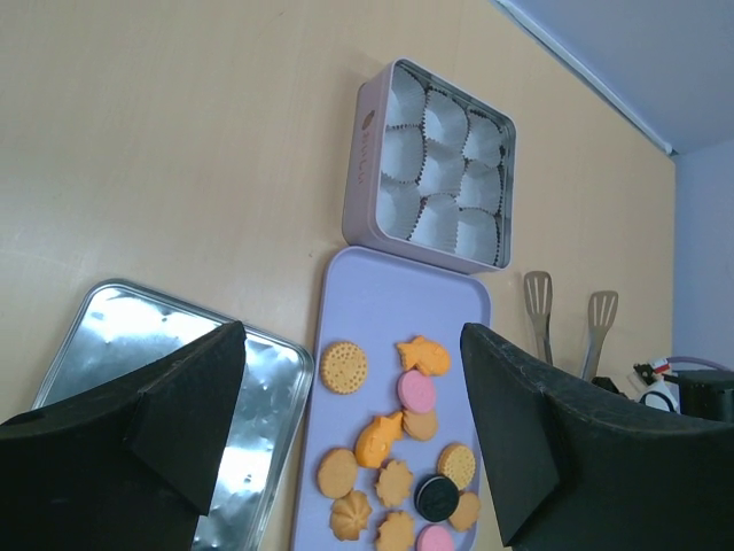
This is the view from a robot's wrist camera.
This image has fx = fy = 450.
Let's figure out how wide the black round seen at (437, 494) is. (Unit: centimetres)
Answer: 4.5 centimetres
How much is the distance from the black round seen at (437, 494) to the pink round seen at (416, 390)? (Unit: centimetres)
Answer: 10.6 centimetres
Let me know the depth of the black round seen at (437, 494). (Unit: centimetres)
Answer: 45.1 centimetres
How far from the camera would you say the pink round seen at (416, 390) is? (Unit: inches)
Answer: 18.0 inches
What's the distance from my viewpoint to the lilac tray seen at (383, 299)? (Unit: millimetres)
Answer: 464 millimetres
